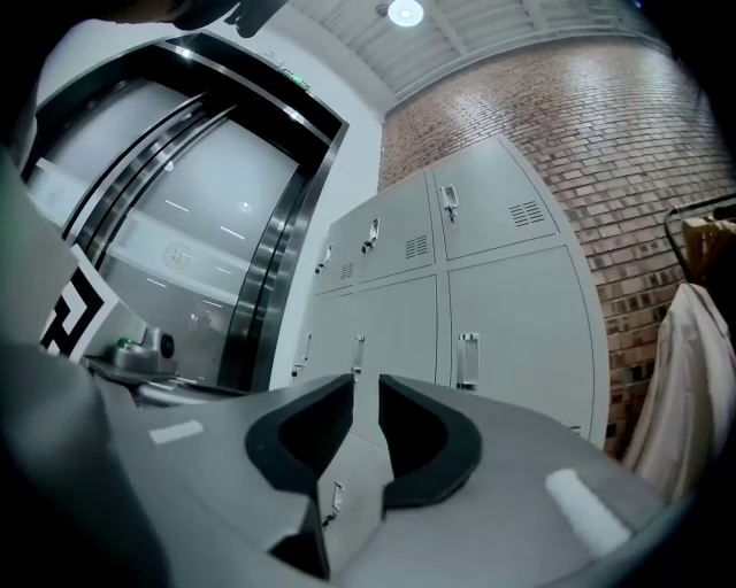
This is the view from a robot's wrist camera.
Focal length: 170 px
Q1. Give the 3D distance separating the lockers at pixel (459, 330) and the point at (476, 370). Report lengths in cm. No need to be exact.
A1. It's about 9 cm.

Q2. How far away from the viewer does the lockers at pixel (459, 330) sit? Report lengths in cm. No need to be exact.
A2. That's 32 cm.

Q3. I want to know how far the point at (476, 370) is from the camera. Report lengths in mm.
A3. It's roughly 274 mm from the lens.

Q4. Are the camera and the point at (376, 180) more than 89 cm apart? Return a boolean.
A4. True

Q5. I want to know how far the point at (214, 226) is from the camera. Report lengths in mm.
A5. The camera is 682 mm from the point at (214, 226).

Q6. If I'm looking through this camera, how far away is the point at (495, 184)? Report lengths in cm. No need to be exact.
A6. Somewhere near 36 cm.

